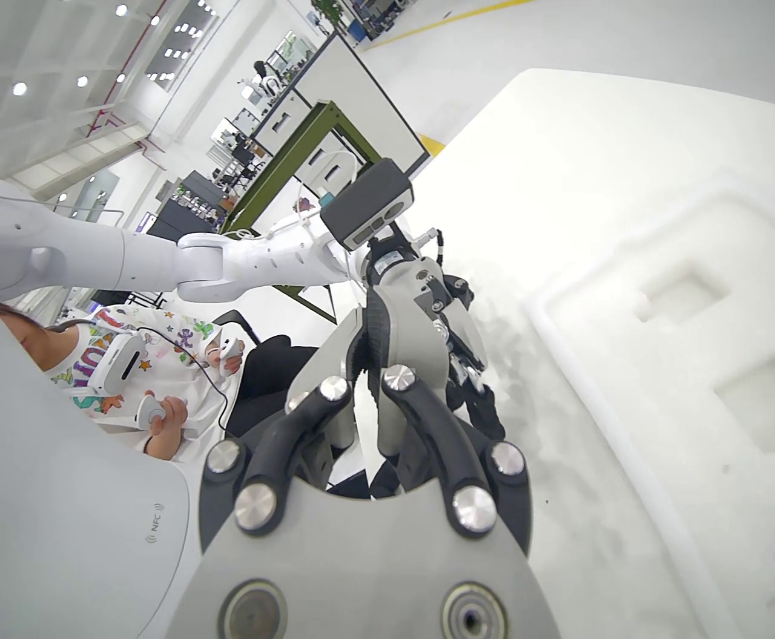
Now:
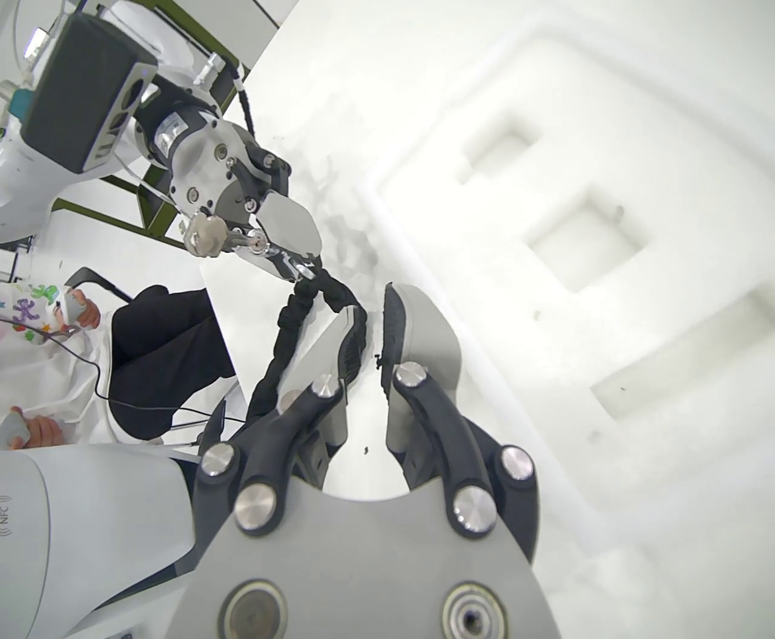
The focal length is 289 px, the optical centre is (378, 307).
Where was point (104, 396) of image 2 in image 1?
[223, 426]
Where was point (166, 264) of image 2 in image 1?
[283, 313]
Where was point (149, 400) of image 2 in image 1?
hidden
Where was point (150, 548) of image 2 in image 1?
hidden
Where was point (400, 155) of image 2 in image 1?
[572, 282]
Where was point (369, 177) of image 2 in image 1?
[537, 296]
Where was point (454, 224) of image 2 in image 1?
[632, 357]
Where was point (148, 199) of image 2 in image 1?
hidden
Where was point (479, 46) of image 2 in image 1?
[646, 190]
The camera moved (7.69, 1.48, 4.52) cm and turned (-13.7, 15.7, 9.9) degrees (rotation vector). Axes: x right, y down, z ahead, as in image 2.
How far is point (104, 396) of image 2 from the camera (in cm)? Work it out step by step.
Same point in image 1: (223, 426)
Lens distortion: too large to triangulate
Depth by eye: about 64.7 cm
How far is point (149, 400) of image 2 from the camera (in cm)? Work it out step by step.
Same point in image 1: hidden, so can't triangulate
Depth by eye: about 66.3 cm
